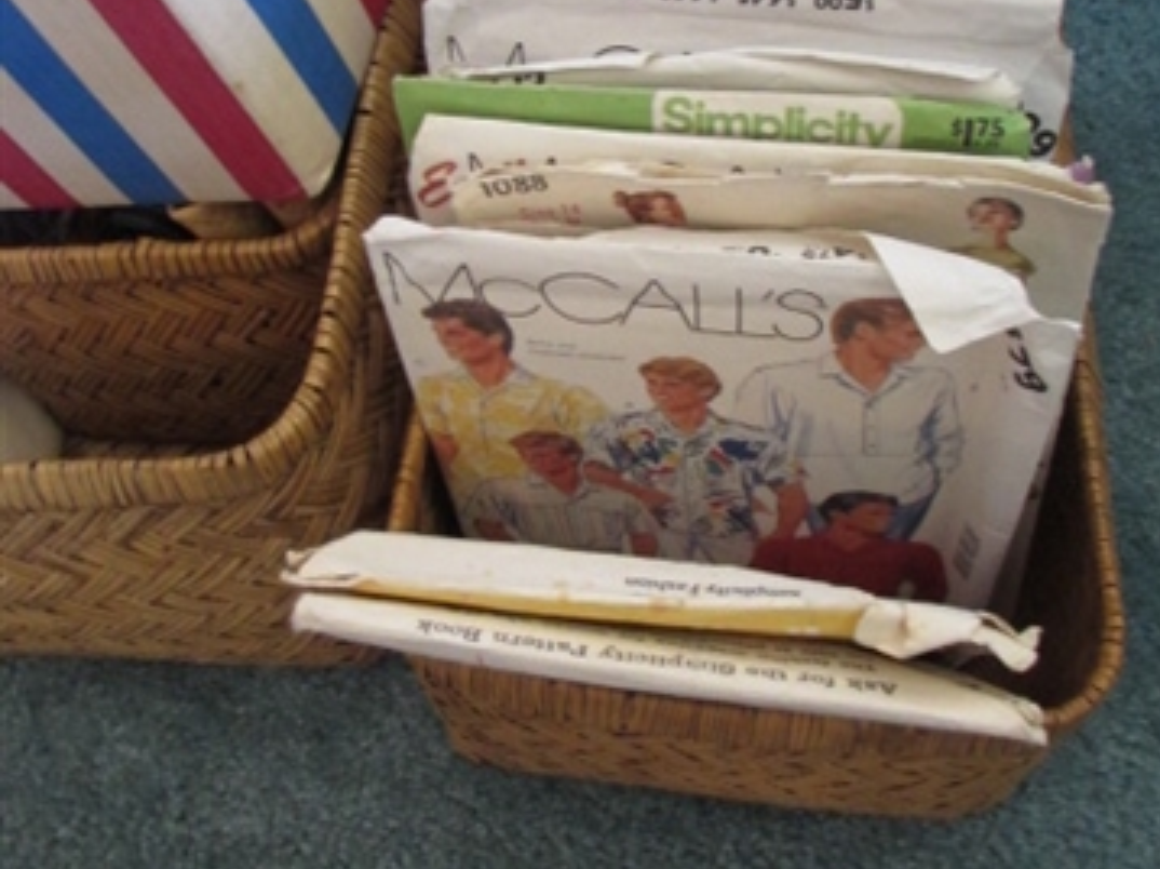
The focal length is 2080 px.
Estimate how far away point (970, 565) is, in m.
0.51
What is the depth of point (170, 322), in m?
0.57
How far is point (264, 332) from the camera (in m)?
0.57
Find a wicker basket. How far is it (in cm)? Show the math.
Position in the image: (811, 740)
Edge pixels: (455, 747), (1122, 624)
Size in the image = √((1122 − 455)² + (747 − 624)²) = 678 px
Real size ≈ 16.3 cm
Depth = focal length × real size / size in the image = 2080 × 16.3 / 678 = 50.0 cm
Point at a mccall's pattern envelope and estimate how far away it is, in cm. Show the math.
Position in the image: (730, 387)
Edge pixels: (400, 342), (1048, 432)
Size in the image = √((1048 − 400)² + (432 − 342)²) = 654 px
Real size ≈ 14.8 cm
Depth = focal length × real size / size in the image = 2080 × 14.8 / 654 = 47.1 cm
